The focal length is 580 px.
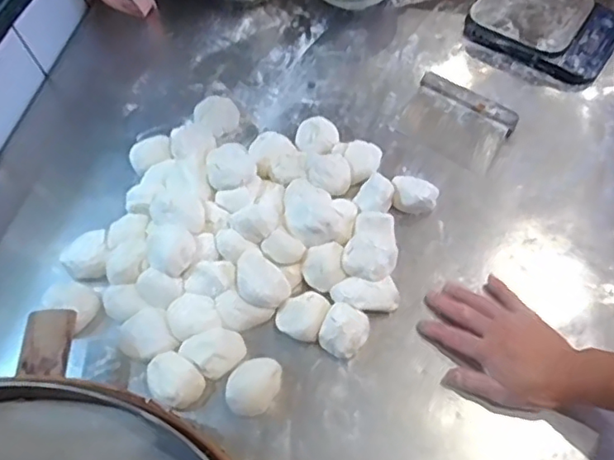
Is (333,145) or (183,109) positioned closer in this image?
(333,145)

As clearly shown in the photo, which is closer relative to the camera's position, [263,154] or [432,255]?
[432,255]

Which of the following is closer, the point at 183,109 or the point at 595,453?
the point at 595,453

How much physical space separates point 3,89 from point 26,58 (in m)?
0.06

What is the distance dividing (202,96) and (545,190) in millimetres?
487

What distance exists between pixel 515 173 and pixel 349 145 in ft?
0.71

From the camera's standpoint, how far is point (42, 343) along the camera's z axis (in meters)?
0.60

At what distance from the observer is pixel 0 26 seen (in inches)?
30.61

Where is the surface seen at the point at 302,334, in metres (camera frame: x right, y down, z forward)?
(-0.001, 0.112, 0.623)

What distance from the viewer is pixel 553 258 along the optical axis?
660 millimetres

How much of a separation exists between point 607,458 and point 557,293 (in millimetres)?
183

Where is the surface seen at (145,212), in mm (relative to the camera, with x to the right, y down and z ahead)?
(-185, -19, 715)

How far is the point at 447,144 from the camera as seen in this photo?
0.75 meters

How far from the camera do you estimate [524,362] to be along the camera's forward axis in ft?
1.79

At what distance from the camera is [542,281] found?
2.124 feet

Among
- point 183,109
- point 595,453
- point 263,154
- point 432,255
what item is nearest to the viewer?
point 595,453

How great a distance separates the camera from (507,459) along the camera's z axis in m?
0.55

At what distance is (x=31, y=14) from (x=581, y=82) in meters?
0.76

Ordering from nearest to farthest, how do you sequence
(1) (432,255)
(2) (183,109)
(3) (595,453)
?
(3) (595,453) < (1) (432,255) < (2) (183,109)

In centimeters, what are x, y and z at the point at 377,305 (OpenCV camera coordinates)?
(7.9, 8.3, 62.7)

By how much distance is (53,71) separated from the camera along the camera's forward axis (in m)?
0.91

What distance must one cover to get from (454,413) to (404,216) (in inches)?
9.52

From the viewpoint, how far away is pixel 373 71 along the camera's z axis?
83.6cm
